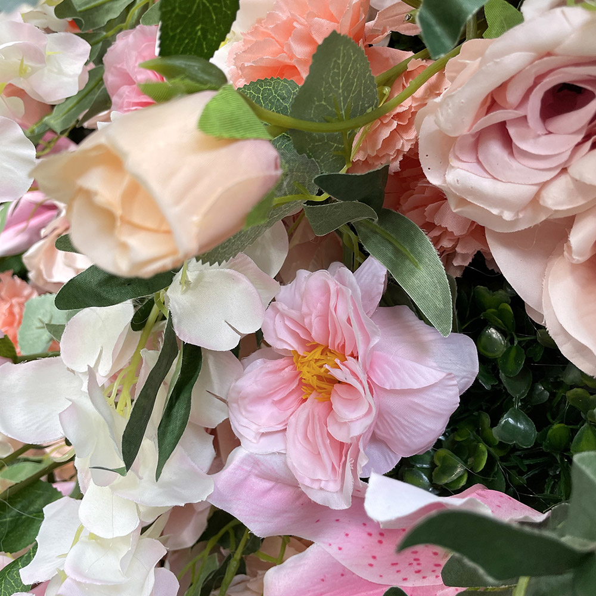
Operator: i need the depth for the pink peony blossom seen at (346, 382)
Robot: Close to 0.313 m.
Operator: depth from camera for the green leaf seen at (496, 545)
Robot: Around 0.221 m.
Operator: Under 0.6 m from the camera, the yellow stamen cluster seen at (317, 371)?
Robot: Yes
